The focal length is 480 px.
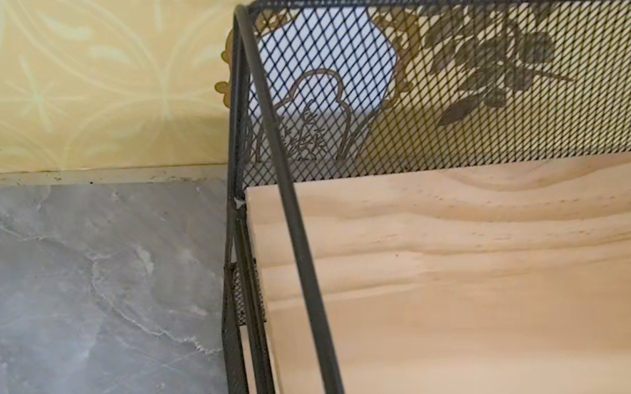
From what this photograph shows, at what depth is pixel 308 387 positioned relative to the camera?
0.554ft

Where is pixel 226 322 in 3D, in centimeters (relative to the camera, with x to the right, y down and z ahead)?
(-6.2, 8.2, 32.2)

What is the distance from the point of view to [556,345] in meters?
0.203

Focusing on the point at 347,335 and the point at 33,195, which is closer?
the point at 347,335

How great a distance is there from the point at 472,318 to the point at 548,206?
0.249 ft

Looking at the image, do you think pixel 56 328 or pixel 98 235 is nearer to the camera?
pixel 56 328

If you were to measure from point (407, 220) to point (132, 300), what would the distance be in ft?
0.720

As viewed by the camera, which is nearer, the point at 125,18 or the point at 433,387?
the point at 433,387

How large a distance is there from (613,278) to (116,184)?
1.126 feet

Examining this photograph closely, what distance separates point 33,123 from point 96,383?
0.635 ft

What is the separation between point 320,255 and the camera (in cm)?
20.4

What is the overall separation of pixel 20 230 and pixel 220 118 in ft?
0.583

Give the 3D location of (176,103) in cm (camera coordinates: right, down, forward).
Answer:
(-11.2, -6.9, 37.3)

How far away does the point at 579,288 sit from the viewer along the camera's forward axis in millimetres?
220

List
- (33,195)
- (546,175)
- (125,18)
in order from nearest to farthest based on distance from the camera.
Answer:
(546,175) → (125,18) → (33,195)

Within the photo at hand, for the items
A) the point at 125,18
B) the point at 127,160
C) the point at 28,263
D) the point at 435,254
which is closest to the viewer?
the point at 435,254

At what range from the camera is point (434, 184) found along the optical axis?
0.783 ft

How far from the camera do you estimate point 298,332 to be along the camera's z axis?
17.9cm

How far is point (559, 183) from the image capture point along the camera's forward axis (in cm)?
25.3

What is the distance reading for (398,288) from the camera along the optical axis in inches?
8.00

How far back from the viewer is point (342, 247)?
0.209 metres

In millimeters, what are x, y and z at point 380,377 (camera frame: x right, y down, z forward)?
(24, 64, 180)
